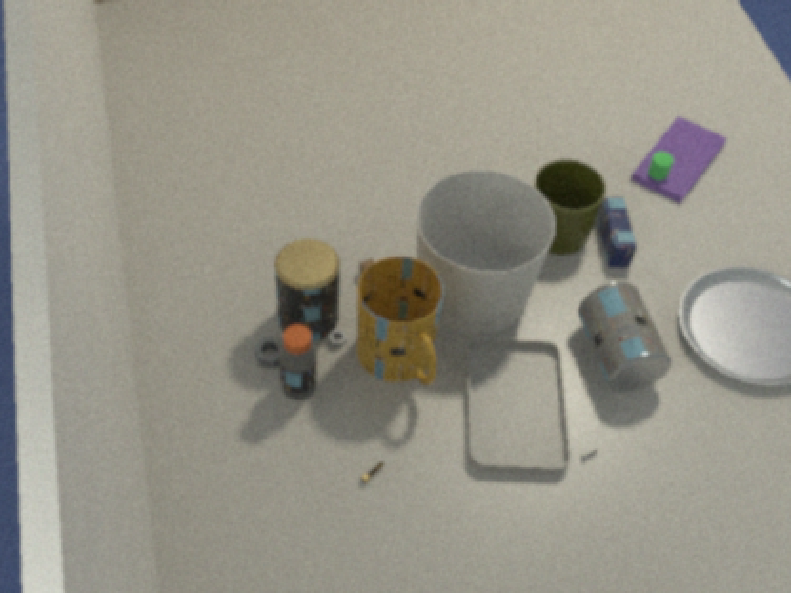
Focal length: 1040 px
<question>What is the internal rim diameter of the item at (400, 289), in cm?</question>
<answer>9.2 cm</answer>
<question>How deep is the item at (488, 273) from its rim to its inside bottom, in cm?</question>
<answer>11.9 cm</answer>
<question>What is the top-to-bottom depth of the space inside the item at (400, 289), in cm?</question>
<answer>11.3 cm</answer>
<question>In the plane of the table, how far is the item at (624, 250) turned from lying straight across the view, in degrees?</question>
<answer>86°</answer>
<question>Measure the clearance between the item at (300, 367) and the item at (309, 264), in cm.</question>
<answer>3.6 cm</answer>
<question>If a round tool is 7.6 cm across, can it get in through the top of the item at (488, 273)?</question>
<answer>yep</answer>
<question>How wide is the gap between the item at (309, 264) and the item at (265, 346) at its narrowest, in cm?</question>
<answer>1.6 cm</answer>
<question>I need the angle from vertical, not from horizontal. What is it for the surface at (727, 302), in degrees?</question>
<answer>90°</answer>
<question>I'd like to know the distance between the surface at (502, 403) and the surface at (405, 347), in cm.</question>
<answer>13.7 cm</answer>
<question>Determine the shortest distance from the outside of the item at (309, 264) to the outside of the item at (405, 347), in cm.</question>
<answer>2.9 cm</answer>
